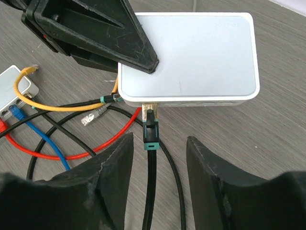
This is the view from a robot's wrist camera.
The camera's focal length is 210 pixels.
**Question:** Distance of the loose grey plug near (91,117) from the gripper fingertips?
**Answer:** 20.8 cm

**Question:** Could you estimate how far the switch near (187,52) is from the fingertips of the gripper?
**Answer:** 6.8 cm

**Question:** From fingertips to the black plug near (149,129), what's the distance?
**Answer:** 0.9 cm

